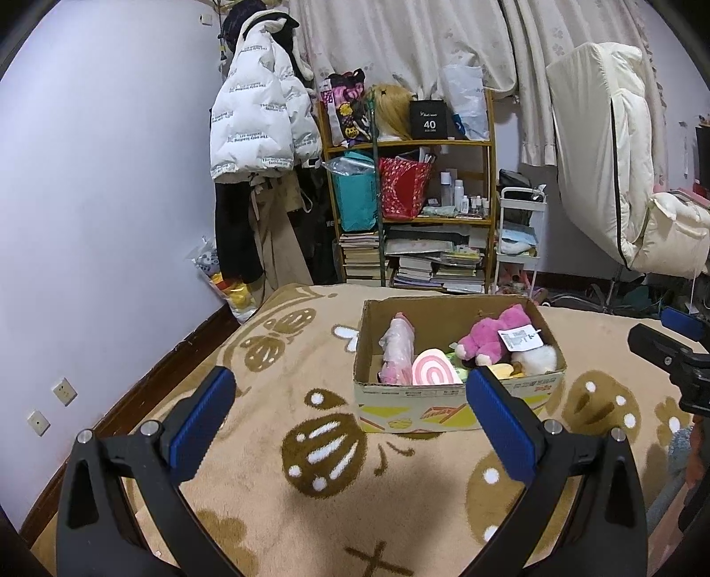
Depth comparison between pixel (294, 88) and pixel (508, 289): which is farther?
Pixel (508, 289)

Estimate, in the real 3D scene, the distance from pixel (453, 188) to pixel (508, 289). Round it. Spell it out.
Fifty-three centimetres

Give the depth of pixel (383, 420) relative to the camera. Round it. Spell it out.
Twenty-nine centimetres

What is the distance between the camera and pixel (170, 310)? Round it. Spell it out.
One hundred four centimetres

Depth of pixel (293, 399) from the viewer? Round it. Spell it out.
Thirty-seven centimetres

